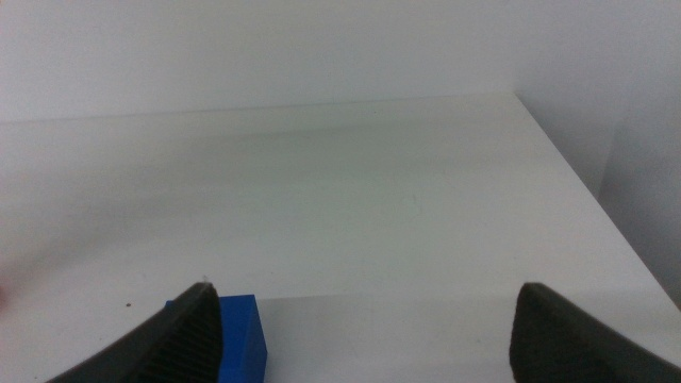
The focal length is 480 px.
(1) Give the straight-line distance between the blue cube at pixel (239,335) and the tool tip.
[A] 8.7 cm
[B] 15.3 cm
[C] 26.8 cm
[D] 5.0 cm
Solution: B
